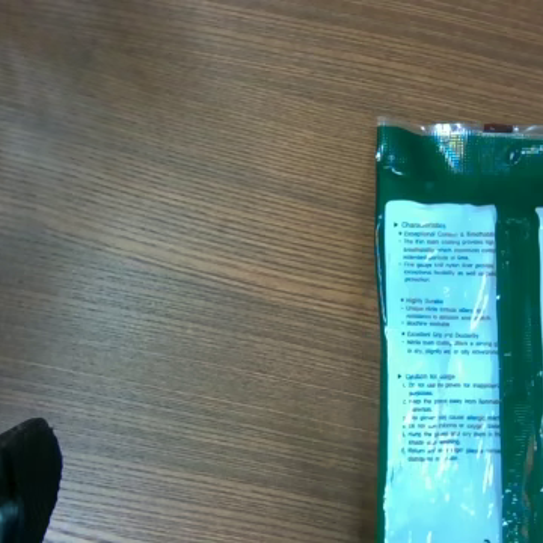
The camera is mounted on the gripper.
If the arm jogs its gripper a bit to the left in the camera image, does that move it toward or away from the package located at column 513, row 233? Away from.
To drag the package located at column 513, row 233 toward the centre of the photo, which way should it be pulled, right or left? Left.
